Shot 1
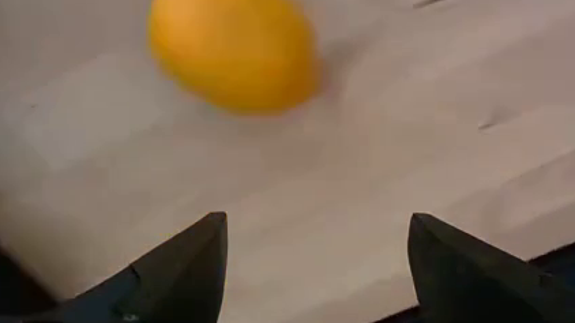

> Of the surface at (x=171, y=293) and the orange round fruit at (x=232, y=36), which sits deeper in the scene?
the orange round fruit at (x=232, y=36)
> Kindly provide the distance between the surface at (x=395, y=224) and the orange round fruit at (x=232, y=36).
8.0 in
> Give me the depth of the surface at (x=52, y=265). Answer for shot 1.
10.8 in
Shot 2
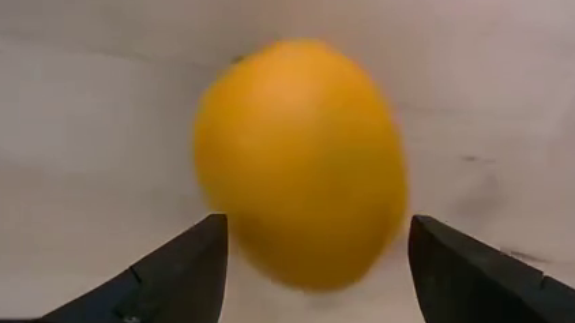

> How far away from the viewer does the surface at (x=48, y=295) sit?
7.5 in
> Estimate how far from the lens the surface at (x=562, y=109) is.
6.3 in
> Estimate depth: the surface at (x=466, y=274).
2.9 in
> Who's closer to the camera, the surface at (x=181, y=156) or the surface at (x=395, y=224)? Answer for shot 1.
the surface at (x=181, y=156)
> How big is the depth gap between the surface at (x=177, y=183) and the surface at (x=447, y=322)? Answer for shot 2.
3.6 in
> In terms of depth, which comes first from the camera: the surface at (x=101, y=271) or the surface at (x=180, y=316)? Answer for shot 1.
the surface at (x=180, y=316)
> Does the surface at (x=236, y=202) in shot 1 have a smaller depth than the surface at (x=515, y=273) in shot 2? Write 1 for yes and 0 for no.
0
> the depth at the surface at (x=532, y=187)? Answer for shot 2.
6.9 in
